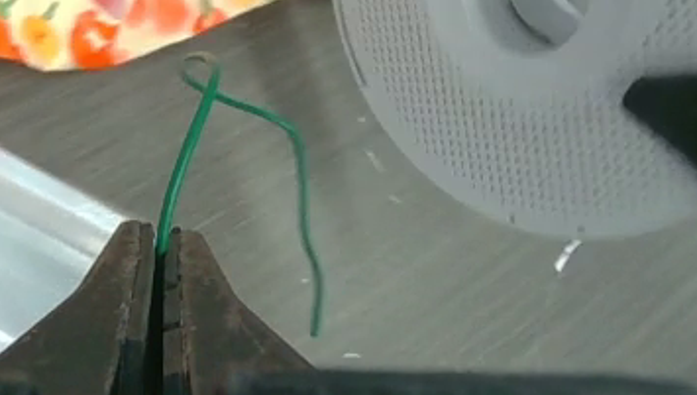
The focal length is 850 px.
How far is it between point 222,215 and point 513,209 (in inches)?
6.79

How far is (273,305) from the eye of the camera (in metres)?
0.480

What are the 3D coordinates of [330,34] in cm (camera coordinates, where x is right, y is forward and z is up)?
(-1.2, 51.9, 9.9)

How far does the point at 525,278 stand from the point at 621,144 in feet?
0.832

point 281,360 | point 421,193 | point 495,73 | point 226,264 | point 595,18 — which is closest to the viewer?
point 281,360

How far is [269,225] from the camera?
1.586 feet

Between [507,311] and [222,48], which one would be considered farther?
[507,311]

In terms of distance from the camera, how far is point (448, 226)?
21.44 inches

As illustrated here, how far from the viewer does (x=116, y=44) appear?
440 millimetres

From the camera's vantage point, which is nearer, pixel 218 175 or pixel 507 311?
pixel 218 175

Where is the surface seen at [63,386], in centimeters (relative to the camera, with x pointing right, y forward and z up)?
(-2.7, 7.7, -1.8)

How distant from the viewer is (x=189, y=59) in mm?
470

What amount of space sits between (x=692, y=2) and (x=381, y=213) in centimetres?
25.7

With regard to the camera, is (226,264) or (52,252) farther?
(226,264)

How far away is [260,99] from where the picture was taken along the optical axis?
489 millimetres

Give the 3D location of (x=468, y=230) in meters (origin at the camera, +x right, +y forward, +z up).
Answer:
(0.070, 0.552, -0.020)

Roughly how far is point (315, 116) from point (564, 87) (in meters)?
0.201

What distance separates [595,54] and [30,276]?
0.906ft

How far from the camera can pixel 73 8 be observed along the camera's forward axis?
0.415m

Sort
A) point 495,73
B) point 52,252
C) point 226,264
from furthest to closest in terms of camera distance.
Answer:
point 226,264 → point 52,252 → point 495,73

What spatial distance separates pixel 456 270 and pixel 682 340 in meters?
0.182

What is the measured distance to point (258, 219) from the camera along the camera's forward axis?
0.480 meters

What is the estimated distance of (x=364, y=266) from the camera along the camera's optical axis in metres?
0.512
